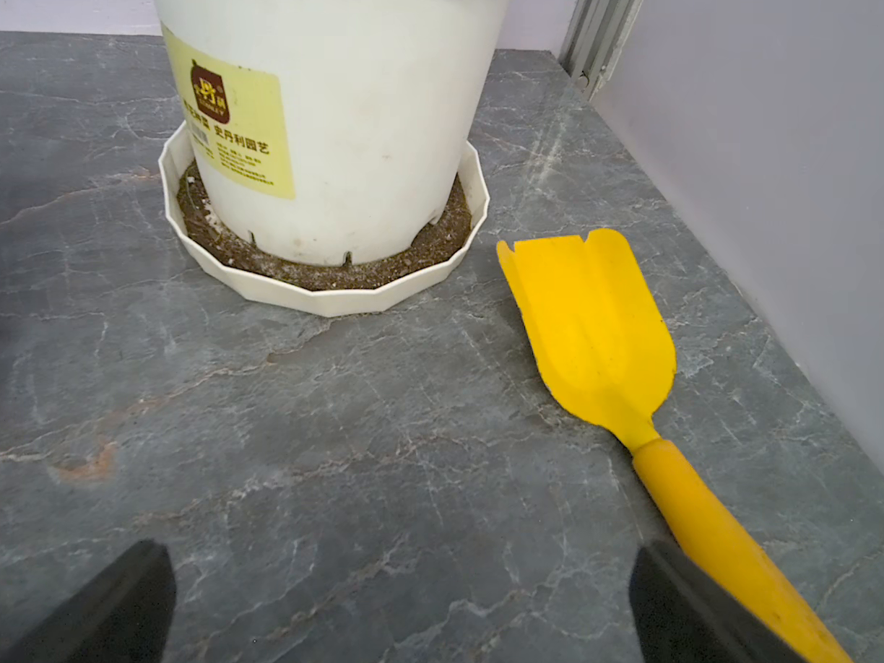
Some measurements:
Which direction and how far sideways to align the fingertips with the yellow handle? Tell me briefly.

10.9 cm right to line up with the yellow handle.

How far in front of the end effector tip, along its axis, is the yellow handle? Tell me briefly.

Around 4.9 cm to go.

